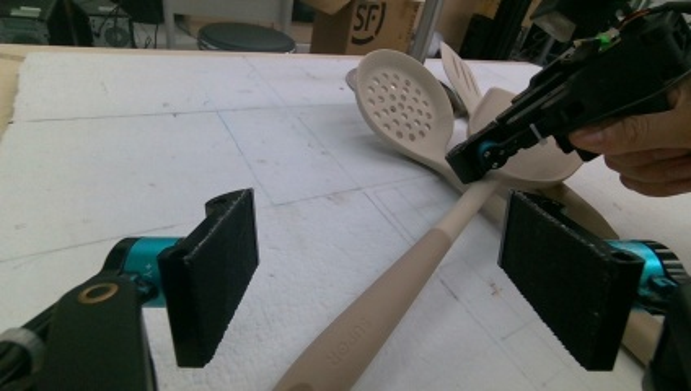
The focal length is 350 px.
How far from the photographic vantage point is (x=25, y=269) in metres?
0.146

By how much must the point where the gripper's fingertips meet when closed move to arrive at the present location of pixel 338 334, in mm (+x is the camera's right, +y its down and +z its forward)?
(-13, 45, 17)

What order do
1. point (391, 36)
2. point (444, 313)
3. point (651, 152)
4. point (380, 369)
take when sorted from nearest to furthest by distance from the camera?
point (380, 369) → point (444, 313) → point (651, 152) → point (391, 36)

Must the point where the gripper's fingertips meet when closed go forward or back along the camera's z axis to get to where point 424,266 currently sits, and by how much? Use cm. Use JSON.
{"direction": "forward", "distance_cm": 5.4}

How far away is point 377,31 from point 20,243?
6.185 ft

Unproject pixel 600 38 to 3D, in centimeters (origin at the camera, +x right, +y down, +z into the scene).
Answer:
(13.9, -8.5, 19.0)

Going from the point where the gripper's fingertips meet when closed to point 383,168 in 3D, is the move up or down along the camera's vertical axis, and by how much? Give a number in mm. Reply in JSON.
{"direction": "up", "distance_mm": 26}

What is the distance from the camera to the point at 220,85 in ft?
1.087

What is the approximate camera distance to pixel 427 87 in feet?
1.084

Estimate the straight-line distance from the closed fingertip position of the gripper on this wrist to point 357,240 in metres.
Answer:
0.092

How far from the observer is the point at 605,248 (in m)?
0.068

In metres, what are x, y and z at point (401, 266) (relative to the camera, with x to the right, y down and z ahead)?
(0.027, 0.034, 0.164)

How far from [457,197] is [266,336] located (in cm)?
17.3

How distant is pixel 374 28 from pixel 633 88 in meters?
1.783

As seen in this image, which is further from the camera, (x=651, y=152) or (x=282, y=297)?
(x=651, y=152)

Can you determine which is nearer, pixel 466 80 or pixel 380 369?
pixel 380 369

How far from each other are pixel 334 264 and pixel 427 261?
4.8cm

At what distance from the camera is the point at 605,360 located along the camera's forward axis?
0.069 meters

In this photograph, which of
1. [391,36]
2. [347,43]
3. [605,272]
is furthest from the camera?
[391,36]

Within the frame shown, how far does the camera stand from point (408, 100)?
0.315 metres

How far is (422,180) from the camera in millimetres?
272

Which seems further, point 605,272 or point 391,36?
point 391,36

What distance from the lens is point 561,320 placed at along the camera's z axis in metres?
0.078

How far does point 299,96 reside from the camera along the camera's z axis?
34.8 cm

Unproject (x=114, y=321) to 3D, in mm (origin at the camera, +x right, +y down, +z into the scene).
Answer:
(-35, 19, 53)

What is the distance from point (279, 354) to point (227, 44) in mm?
1061

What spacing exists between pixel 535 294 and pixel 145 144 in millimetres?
240
